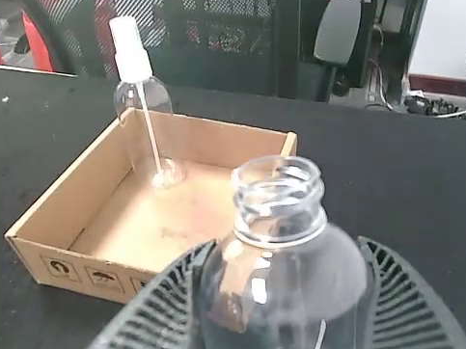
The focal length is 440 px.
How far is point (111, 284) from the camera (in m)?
0.284
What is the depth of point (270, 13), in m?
0.632
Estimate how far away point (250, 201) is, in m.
0.099
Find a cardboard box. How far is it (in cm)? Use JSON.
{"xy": [100, 232], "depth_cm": 34.2}
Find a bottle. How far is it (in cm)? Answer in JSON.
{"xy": [281, 291], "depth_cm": 9.8}
